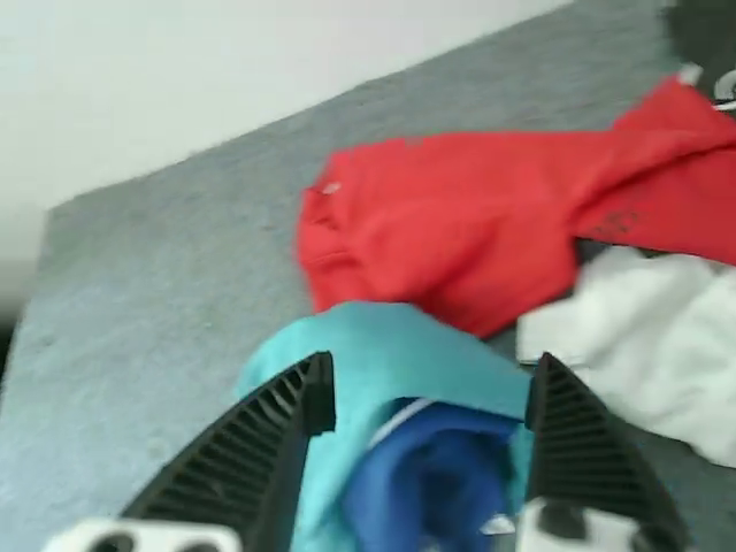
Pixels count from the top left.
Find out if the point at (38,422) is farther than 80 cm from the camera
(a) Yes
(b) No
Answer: b
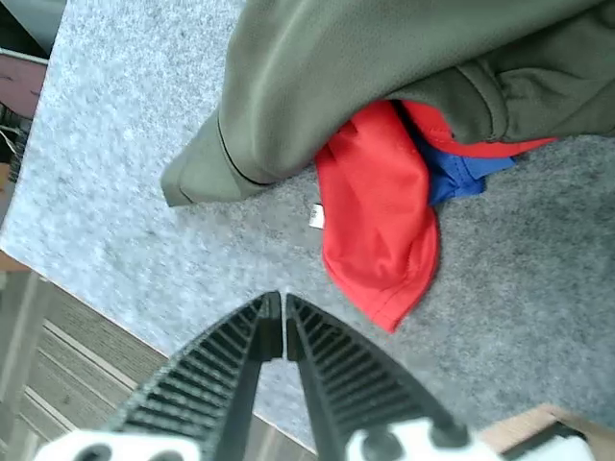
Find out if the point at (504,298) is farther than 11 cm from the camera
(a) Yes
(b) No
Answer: a
